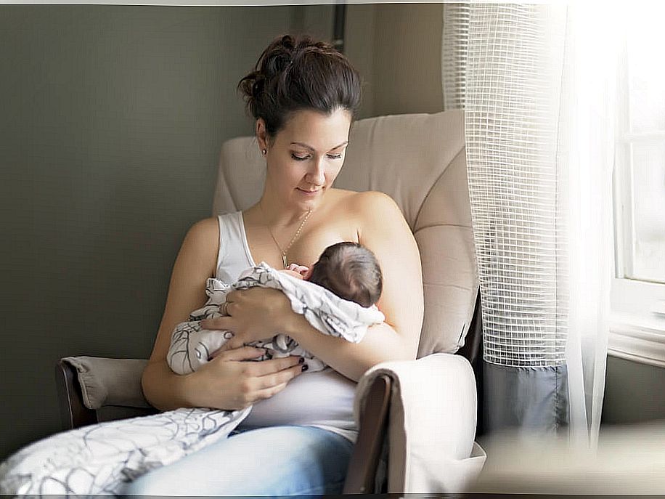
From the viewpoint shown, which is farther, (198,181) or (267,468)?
(198,181)

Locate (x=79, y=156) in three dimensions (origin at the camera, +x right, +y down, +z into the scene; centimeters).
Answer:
(-46, -17, 132)

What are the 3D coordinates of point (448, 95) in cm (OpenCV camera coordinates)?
(22, -30, 141)

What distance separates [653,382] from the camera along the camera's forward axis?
127cm

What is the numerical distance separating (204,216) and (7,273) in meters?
0.37

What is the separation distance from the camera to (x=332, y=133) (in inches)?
48.3

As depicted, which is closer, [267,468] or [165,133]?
[267,468]

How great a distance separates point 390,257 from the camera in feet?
4.11

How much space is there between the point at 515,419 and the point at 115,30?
999mm

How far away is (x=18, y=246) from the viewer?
1.31 metres

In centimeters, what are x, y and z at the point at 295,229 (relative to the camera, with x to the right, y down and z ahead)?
(-7, -3, 128)

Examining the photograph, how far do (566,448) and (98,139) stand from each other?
1.00 meters

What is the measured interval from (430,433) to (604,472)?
0.35m

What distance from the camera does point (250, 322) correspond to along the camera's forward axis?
3.90 feet

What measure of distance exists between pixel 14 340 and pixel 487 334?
2.82 feet

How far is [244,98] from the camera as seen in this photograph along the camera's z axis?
1.30 m

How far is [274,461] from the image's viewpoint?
1.13 meters

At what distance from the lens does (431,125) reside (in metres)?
1.44

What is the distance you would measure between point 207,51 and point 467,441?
83 cm

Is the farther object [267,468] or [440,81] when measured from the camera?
[440,81]

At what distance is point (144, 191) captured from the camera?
132cm
